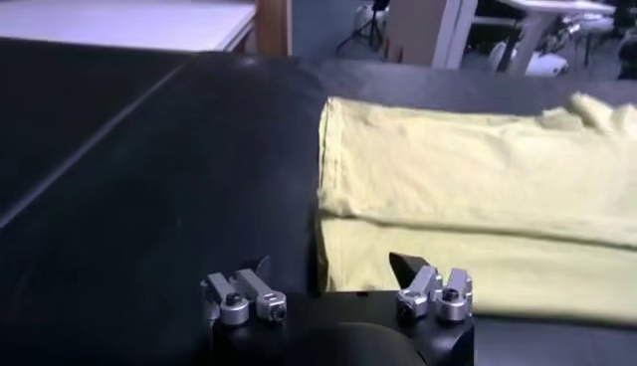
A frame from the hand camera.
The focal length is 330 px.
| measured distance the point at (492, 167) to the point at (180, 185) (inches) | 13.6 |
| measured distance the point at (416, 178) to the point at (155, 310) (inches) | 10.6 |
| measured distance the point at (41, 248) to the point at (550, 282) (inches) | 16.0 |
